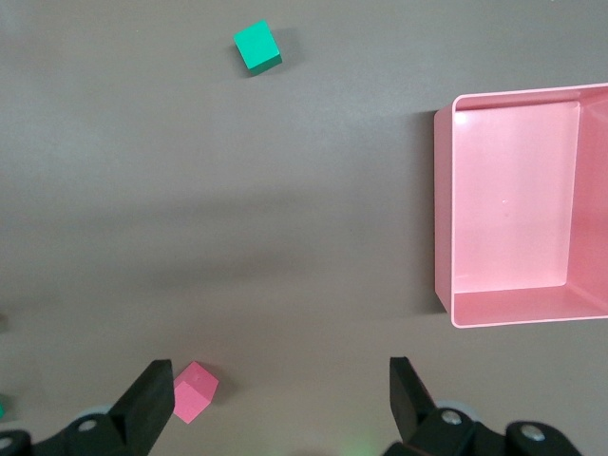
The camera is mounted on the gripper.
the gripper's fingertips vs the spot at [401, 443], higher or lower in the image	higher
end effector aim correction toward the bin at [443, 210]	218 mm right / 44 mm up
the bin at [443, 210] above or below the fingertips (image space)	above
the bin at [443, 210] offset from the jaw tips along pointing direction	387 mm
